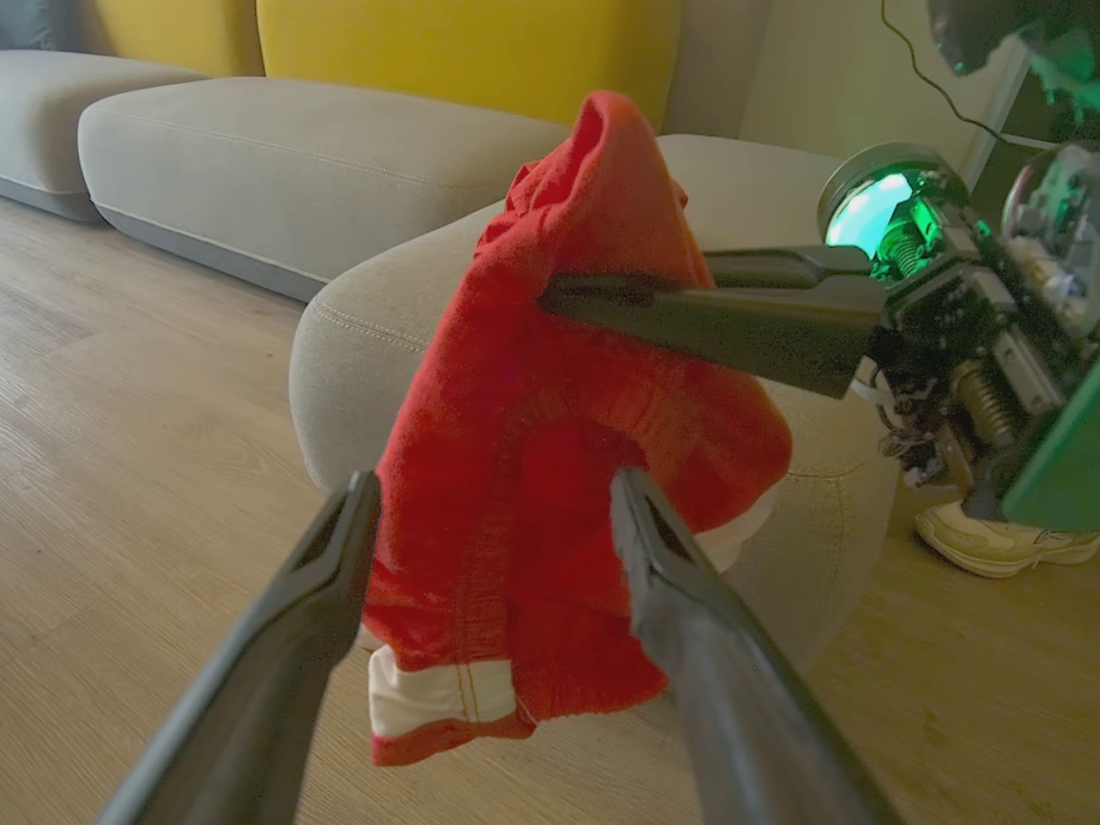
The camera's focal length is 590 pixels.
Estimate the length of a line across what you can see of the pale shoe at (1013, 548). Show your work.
Real span: about 23.6 cm
Edge pixels: (914, 527), (1079, 563)
Apparent span = sqrt((1079 - 914)^2 + (563 - 527)^2) = 169 px
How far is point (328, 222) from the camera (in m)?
1.018
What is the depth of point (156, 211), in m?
1.275
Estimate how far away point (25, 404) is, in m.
0.945
